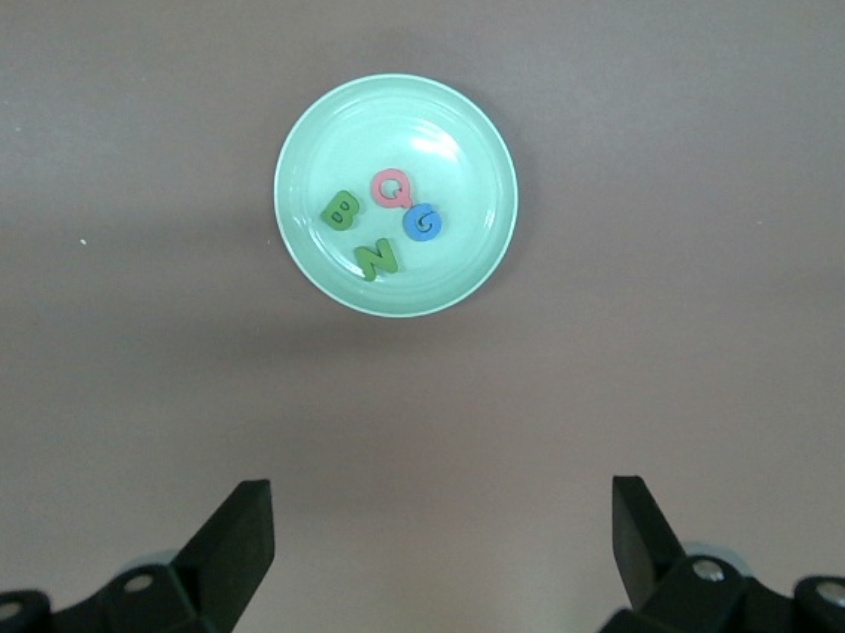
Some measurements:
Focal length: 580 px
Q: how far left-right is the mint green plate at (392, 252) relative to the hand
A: Close to 6.2 cm to the left.
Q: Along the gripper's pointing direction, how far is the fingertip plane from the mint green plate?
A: It's 34.5 cm.
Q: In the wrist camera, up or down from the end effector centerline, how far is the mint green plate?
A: Around 4.2 cm up, I think.
